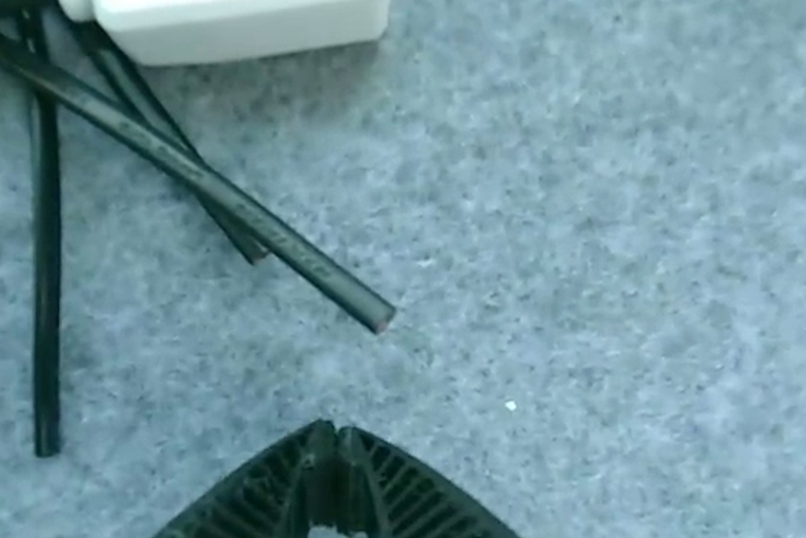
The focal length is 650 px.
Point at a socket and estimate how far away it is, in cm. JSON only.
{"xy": [241, 5], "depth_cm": 10.7}
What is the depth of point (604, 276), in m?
0.132
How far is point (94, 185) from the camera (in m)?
0.127
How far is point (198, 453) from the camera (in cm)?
12.9
